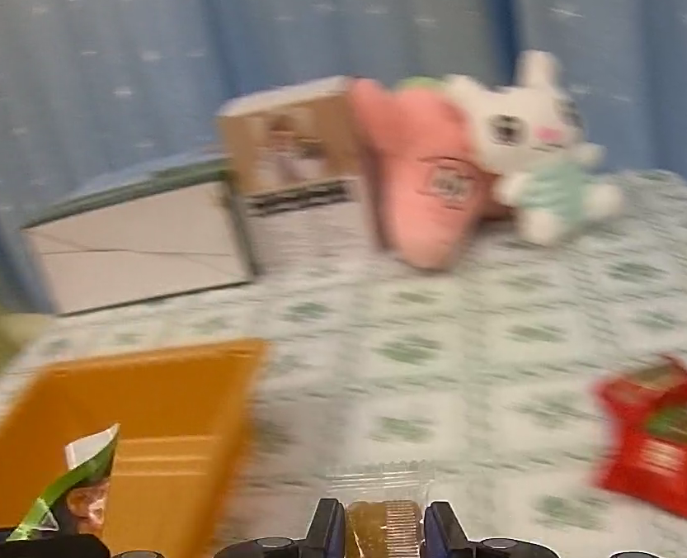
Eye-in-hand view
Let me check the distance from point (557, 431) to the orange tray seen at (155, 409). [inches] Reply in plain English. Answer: It comes to 11.6 inches.
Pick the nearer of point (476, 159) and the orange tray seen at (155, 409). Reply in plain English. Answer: The orange tray seen at (155, 409) sits closer.
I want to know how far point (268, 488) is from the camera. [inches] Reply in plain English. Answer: Looks like 15.1 inches.
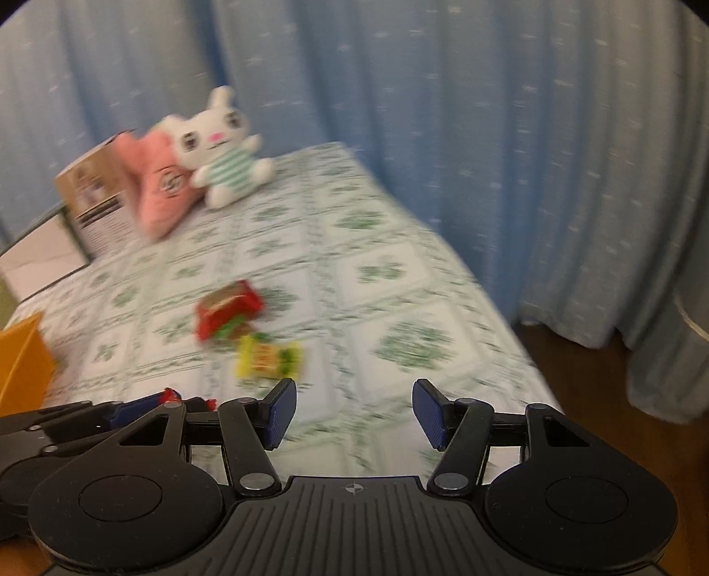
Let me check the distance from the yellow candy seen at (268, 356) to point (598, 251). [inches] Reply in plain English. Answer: It comes to 38.2 inches.
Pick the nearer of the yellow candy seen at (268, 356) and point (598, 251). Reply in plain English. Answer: The yellow candy seen at (268, 356) sits closer.
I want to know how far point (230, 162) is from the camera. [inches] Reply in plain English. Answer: Looks like 17.3 inches.
